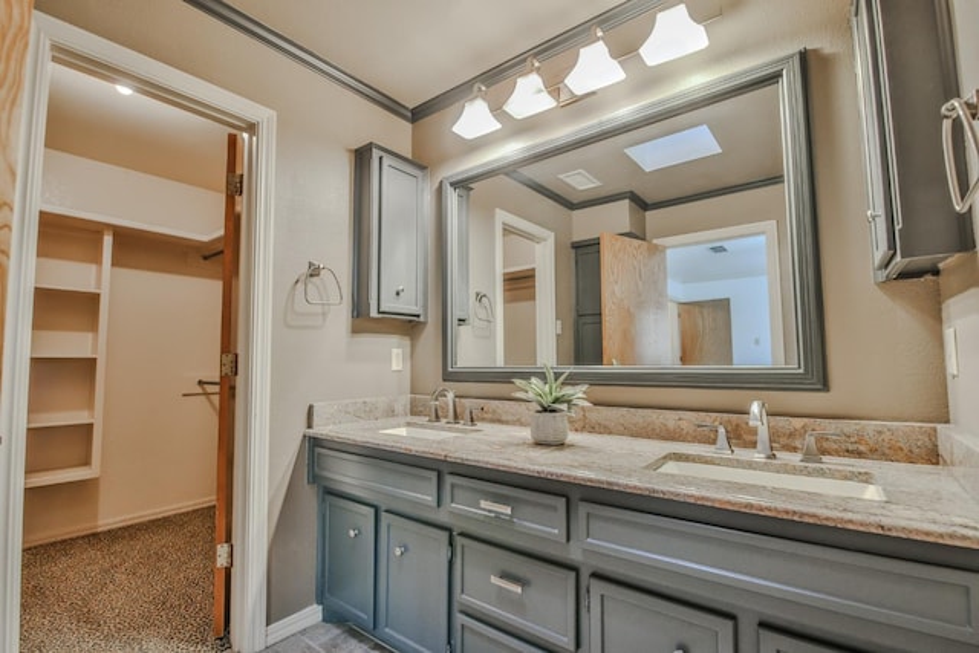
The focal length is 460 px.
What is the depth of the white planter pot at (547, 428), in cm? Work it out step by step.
Endpoints: (530, 428), (568, 428)
Real span ≈ 12.9 cm
Span in pixels = 568 - 530 = 38 px
Depth = focal length · real span / span in pixels = 460 · 12.9 / 38 = 156.2 cm
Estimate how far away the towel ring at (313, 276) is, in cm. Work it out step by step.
Endpoints: (293, 285), (341, 285)
Real span ≈ 21.3 cm
Span in pixels = 341 - 293 = 48 px
Depth = focal length · real span / span in pixels = 460 · 21.3 / 48 = 204.1 cm
